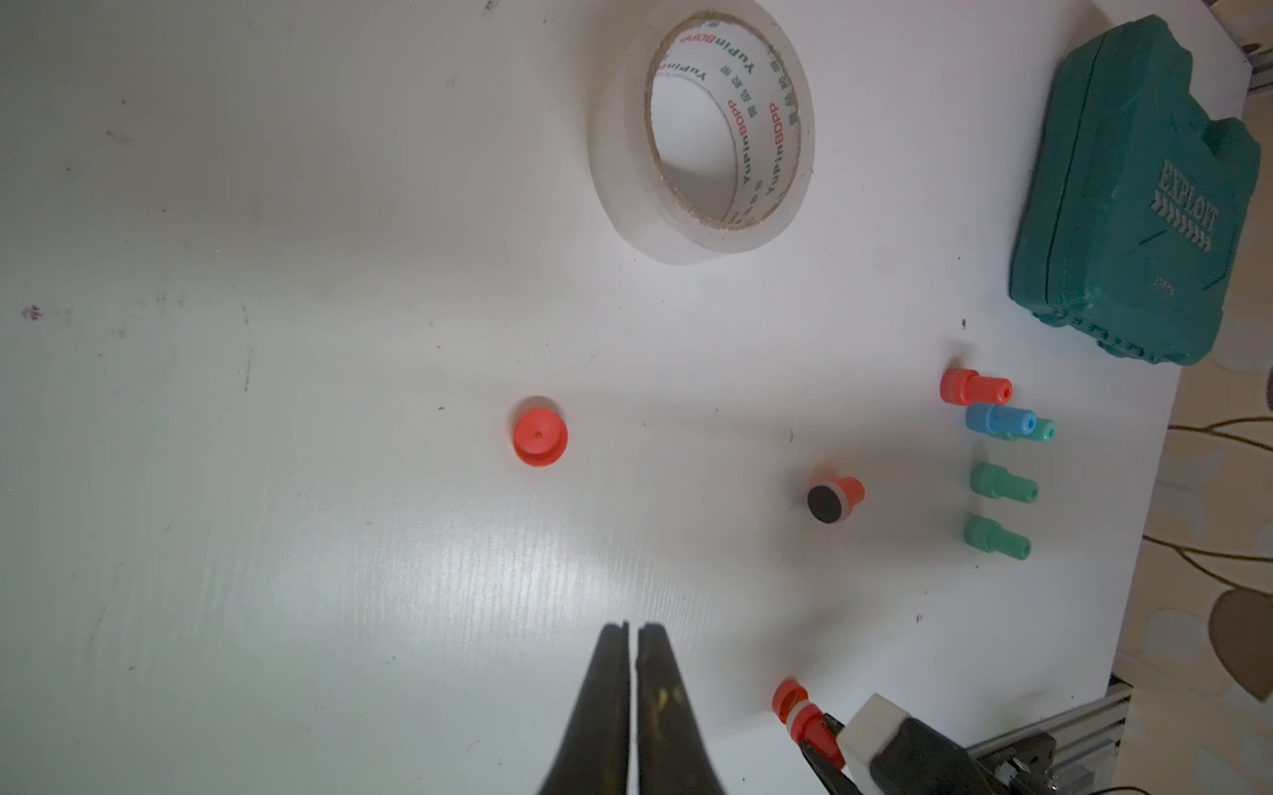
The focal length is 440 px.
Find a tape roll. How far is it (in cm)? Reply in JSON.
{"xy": [700, 183], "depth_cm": 23.7}
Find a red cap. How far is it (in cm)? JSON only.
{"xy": [541, 434], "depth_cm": 21.7}
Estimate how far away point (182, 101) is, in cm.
15.4
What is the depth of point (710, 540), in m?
0.269
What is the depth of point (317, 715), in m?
0.195
